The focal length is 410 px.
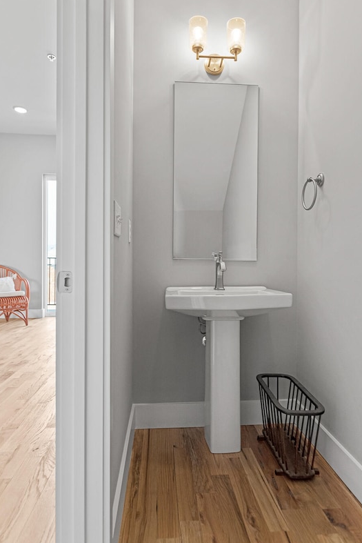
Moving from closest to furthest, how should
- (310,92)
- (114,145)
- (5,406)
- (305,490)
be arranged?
(114,145) < (305,490) < (310,92) < (5,406)

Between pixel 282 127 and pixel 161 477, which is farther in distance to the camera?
pixel 282 127

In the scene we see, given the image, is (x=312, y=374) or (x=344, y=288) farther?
(x=312, y=374)

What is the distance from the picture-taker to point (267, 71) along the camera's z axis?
2.21 m

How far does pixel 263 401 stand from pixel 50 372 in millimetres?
1750

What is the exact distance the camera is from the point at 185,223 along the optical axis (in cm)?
221

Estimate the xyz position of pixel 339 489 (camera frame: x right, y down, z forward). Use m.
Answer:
(0.63, 0.86, 1.65)

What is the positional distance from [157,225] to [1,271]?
14.1 ft

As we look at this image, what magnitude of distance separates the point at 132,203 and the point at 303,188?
0.90 m

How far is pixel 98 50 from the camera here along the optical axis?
105cm

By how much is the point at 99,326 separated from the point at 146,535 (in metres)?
0.79

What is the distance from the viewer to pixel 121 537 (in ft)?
4.50

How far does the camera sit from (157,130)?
85.6 inches

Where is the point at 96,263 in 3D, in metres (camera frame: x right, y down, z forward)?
(-0.22, -0.02, 1.07)

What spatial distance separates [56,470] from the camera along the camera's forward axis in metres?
1.08

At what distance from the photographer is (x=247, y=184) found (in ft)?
7.34

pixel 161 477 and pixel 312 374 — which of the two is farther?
pixel 312 374

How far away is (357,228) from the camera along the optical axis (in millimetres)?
1597

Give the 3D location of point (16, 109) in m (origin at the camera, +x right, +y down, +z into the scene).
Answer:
(-1.97, -1.95, 4.89)

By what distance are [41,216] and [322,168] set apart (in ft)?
15.5

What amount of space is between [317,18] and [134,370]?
2.01m

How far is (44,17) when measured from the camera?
3054mm

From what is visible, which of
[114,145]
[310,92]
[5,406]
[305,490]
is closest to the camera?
[114,145]
